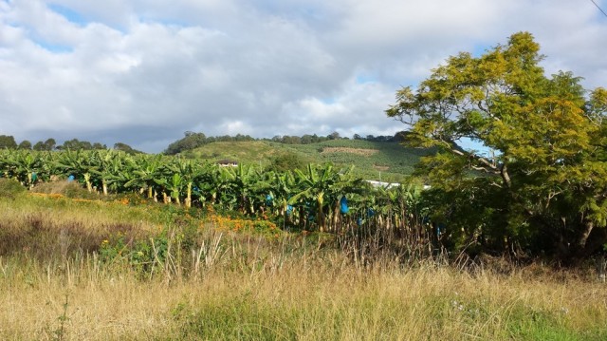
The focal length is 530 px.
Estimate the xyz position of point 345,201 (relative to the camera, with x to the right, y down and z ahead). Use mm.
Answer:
(1374, 1019, 17188)

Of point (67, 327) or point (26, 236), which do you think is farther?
point (26, 236)

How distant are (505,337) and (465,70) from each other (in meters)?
7.35

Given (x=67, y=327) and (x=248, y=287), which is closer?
(x=67, y=327)

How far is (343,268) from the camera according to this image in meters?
7.18

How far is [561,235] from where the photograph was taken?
11430 mm

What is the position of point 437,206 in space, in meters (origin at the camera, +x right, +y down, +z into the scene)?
(3.03, 0.81, 11.91)

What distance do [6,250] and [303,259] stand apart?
480 centimetres

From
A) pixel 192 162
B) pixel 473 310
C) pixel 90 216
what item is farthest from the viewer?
pixel 192 162

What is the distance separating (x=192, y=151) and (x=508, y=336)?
68608 mm

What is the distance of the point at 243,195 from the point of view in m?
19.5

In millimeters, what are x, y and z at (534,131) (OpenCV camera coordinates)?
(4193, -706, 9586)

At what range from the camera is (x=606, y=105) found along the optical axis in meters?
10.4

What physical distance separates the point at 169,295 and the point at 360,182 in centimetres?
1178

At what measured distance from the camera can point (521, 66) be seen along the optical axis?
11930 millimetres

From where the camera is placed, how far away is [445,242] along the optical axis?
1295cm

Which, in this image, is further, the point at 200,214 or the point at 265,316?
the point at 200,214

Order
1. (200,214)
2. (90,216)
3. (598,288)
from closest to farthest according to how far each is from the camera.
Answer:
(598,288)
(90,216)
(200,214)

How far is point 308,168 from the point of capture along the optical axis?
57.5 feet

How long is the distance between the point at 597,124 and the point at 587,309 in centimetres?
494

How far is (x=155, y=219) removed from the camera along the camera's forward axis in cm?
1478

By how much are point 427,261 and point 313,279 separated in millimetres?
2296

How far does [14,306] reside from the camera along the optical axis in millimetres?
5195
